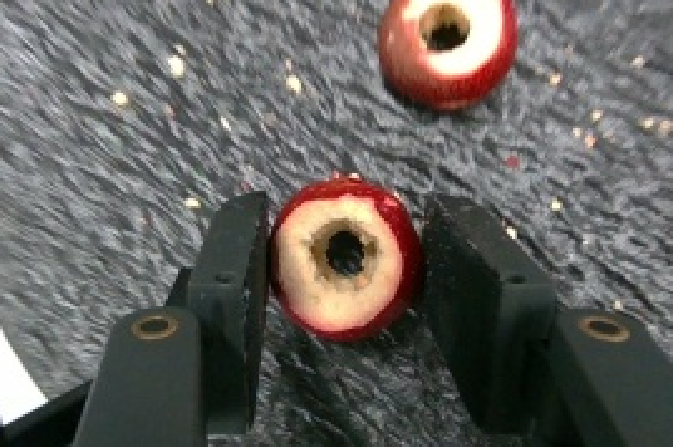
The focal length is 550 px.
- Can I get the width of the cored red fruit slice at <347, 254> (centimetres)?
- 2.5 centimetres.
